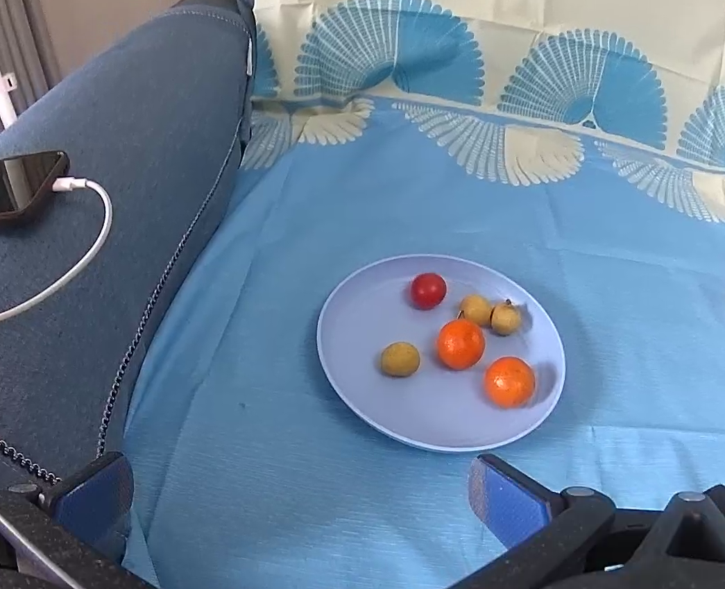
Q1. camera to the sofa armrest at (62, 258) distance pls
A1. 10.6 in

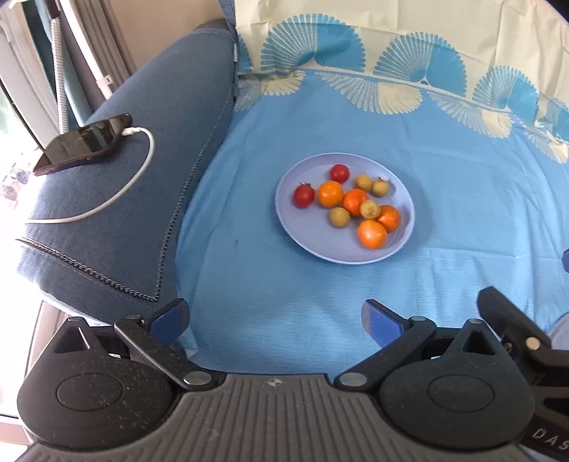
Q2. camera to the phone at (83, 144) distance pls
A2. 9.5 in

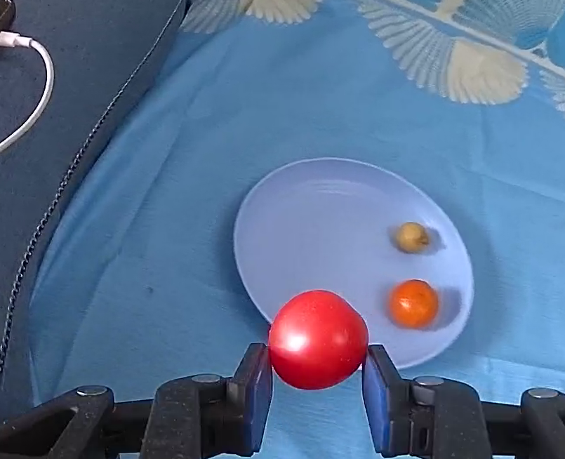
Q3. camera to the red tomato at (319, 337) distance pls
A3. 5.3 in

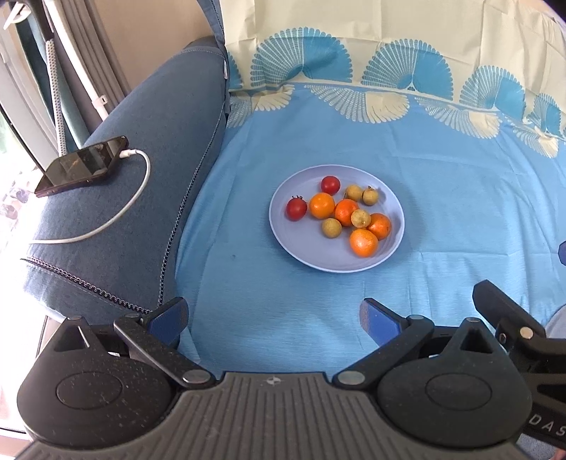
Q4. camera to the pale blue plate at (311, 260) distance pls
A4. 13.3 in

